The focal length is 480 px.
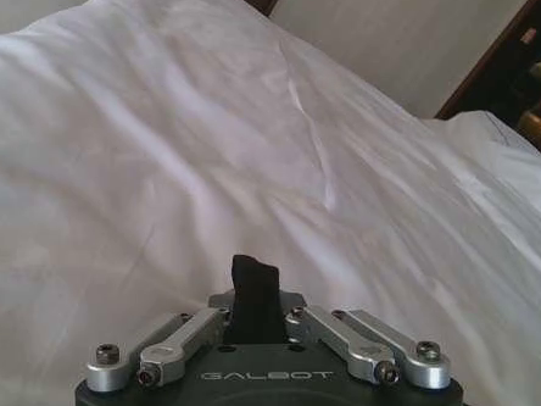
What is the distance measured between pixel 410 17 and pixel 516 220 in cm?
296.3

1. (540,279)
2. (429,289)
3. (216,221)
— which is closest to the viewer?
(216,221)

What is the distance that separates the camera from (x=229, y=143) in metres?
0.401

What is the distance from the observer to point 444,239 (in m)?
0.538

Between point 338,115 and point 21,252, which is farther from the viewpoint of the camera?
point 338,115

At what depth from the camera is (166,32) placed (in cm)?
60.2

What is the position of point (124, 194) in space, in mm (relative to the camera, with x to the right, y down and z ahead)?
(-75, -4, 241)

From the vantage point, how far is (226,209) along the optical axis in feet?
0.903

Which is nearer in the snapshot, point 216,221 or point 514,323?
point 216,221

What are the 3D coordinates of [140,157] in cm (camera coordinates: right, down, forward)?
(-7.7, -2.7, 28.0)

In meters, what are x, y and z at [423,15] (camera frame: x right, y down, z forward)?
(1.059, -1.308, 3.414)

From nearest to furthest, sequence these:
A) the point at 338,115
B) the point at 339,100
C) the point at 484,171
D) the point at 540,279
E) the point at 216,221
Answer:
the point at 216,221 → the point at 540,279 → the point at 338,115 → the point at 339,100 → the point at 484,171

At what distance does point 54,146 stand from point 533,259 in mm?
672

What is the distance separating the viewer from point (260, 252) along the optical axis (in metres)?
0.261

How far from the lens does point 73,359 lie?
0.484 feet

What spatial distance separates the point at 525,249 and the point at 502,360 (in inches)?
16.59

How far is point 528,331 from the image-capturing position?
0.479m

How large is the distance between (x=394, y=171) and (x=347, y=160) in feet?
0.463

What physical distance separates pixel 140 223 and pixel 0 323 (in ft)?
0.308

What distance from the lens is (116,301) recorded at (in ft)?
0.583

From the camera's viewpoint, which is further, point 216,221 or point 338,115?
point 338,115

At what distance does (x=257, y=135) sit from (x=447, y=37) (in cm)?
350.4

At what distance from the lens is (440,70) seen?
3.612 m
